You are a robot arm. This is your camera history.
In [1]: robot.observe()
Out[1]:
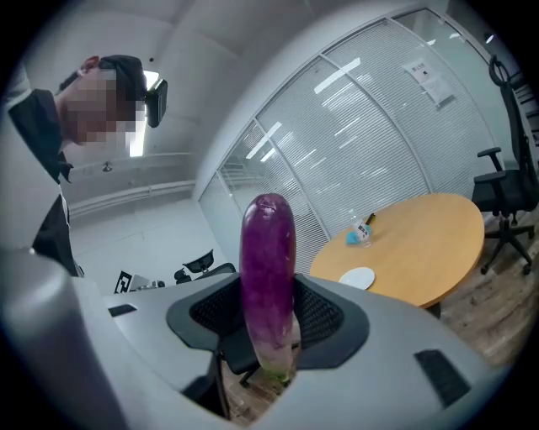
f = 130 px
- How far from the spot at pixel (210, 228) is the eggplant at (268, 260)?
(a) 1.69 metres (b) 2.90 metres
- (b)
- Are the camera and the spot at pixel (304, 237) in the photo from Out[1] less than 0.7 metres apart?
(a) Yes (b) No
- (b)
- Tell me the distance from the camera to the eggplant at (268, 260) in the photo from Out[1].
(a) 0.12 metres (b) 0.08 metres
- (b)
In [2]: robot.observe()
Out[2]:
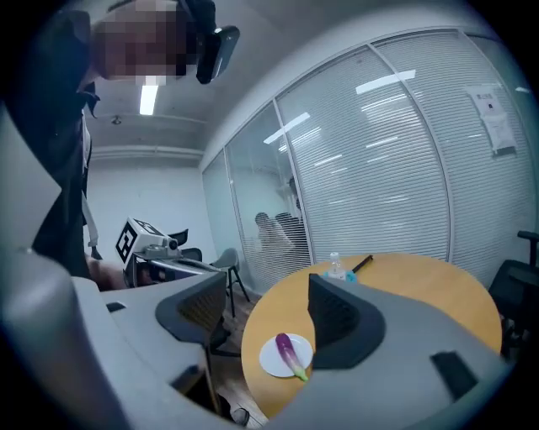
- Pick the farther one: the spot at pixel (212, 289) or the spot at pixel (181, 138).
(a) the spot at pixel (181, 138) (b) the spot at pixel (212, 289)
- (a)
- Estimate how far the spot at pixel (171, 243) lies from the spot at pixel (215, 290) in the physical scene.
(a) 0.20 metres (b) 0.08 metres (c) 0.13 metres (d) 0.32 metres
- (a)
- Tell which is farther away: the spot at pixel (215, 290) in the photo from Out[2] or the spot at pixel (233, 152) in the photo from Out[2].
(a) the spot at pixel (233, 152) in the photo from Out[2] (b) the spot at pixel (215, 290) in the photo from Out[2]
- (a)
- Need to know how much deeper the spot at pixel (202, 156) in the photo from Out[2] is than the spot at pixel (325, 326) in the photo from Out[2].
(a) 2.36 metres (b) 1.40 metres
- (a)
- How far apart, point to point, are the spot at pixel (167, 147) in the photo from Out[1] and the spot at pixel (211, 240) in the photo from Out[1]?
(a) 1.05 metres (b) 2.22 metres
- (b)
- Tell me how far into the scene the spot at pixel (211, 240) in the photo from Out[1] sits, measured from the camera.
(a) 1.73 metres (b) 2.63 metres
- (b)
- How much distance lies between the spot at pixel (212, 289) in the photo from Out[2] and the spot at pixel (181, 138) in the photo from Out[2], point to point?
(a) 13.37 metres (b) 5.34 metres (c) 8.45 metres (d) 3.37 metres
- (d)
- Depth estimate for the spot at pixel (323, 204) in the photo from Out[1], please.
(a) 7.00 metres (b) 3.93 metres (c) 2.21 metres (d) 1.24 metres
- (d)
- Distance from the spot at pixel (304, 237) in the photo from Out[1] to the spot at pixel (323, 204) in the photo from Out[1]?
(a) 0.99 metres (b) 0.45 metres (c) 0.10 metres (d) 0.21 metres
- (b)
